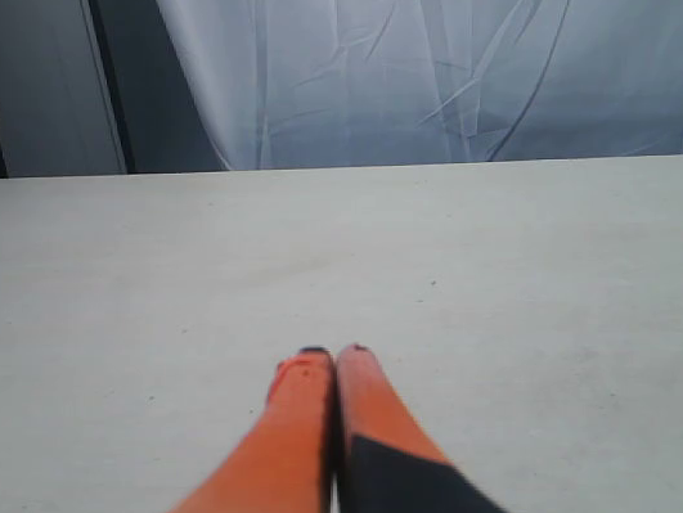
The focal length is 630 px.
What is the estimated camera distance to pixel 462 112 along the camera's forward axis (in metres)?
0.753

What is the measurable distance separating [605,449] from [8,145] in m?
1.010

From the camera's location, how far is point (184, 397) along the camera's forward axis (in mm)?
392

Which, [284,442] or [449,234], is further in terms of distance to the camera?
[449,234]

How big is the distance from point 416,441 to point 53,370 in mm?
387

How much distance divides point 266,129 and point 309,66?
0.294ft

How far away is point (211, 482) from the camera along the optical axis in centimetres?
7.5

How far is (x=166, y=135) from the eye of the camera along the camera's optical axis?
3.453 ft

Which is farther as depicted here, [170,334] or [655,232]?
[655,232]

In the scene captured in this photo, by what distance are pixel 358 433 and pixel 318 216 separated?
50.5 centimetres

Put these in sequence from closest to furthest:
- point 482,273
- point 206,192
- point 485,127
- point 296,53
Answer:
point 482,273, point 206,192, point 296,53, point 485,127

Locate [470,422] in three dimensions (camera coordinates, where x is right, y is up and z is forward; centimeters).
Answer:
(7.3, -9.4, 36.9)

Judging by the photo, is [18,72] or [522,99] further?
[18,72]

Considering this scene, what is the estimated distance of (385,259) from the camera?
0.521m

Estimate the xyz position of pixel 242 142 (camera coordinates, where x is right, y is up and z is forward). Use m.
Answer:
(-0.119, 0.137, 0.750)

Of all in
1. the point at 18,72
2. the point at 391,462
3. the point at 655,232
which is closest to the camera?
the point at 391,462

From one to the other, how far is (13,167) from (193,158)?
301 mm

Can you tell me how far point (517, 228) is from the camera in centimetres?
55.8

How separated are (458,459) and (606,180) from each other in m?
0.397

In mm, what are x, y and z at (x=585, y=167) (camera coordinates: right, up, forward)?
(254, 93, 664)

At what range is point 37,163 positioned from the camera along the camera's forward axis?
1.057m

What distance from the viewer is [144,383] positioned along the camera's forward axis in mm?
402

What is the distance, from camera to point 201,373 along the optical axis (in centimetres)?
40.9
